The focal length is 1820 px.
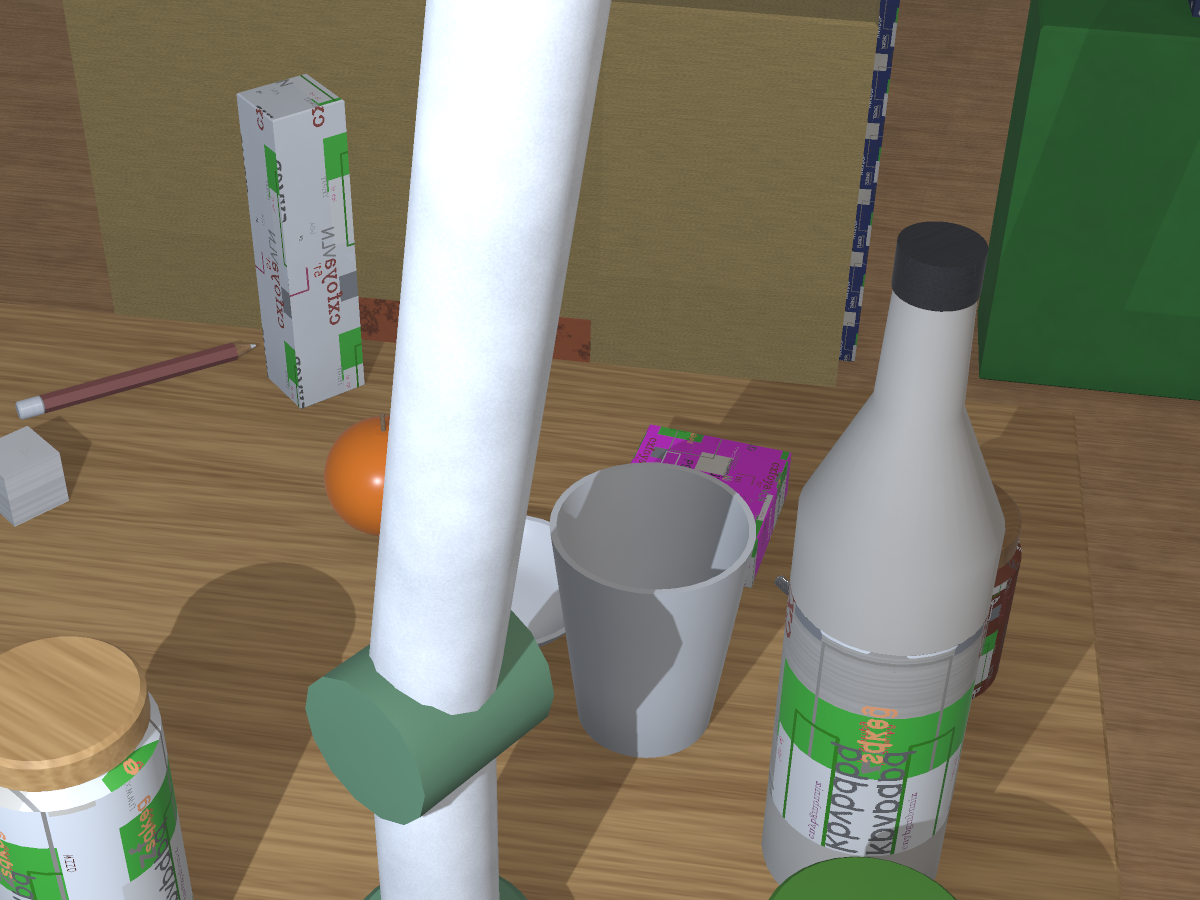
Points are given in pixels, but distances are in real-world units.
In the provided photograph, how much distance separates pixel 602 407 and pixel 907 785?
1.267ft

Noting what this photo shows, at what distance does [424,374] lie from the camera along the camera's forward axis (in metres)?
0.500

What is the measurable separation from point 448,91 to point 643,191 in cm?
160.4

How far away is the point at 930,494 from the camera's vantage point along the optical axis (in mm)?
633

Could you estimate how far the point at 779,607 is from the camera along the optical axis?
90.6 centimetres

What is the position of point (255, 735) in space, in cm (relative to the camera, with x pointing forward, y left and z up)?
(83.0, 15.7, -13.0)

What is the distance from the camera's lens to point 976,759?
82.6cm

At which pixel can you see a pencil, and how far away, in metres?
[130,380], 1.038 metres

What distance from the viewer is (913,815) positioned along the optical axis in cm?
71.9

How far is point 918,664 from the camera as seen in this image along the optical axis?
2.184 feet

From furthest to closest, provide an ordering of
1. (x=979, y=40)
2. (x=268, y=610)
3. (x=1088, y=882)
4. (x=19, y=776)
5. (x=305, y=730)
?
1. (x=979, y=40)
2. (x=268, y=610)
3. (x=305, y=730)
4. (x=1088, y=882)
5. (x=19, y=776)

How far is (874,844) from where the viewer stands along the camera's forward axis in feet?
2.377

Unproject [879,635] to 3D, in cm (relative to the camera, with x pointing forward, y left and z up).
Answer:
(65.8, -10.1, -6.7)

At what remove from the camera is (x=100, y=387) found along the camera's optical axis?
1031 millimetres

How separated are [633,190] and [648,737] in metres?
1.286

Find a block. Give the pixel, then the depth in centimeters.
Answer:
(29, 476), 93.6 centimeters

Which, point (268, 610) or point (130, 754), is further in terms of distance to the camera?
point (268, 610)

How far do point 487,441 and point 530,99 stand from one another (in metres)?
0.113

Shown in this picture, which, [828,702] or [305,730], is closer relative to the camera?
[828,702]
